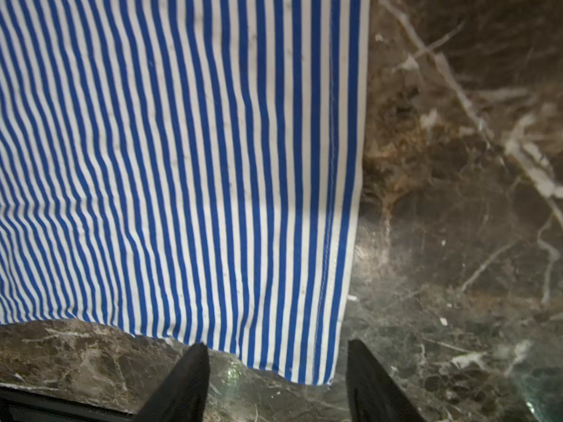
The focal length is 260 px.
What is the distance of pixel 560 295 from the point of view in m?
0.14

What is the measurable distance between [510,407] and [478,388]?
0.077 feet

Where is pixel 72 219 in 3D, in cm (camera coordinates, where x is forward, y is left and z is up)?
(18.3, 15.2, -0.6)

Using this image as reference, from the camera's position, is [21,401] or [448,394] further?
[21,401]

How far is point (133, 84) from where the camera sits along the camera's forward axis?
14.7cm

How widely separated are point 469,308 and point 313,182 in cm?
11.6

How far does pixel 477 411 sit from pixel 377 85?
8.16 inches

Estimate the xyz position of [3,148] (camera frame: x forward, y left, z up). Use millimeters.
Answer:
(175, 195, 41)

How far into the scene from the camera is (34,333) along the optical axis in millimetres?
233

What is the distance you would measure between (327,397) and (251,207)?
148 millimetres

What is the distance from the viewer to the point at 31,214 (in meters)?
0.19

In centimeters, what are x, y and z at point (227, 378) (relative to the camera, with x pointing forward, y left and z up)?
(20.6, 4.4, -12.6)

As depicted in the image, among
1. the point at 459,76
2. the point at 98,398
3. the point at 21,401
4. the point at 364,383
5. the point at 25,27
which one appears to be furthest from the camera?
the point at 21,401

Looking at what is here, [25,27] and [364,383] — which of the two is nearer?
[364,383]

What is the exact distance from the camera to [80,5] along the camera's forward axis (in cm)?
13.9

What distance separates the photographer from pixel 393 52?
12.3cm

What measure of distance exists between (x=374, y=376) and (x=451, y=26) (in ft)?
0.45

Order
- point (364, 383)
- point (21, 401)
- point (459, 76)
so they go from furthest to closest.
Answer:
point (21, 401)
point (459, 76)
point (364, 383)

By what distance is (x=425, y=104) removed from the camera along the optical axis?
0.13m

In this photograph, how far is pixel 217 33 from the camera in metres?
0.13

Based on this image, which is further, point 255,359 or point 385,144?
point 255,359

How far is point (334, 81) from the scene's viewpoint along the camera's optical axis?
0.427 feet

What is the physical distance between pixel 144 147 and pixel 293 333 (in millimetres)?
151
